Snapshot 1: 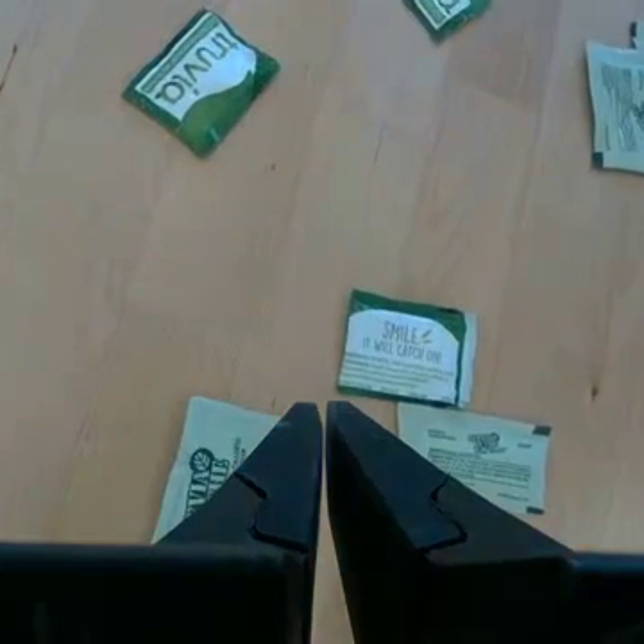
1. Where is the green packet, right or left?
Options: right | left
left
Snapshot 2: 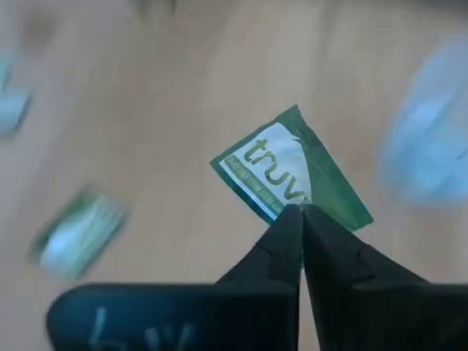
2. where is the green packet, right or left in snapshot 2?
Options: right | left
left
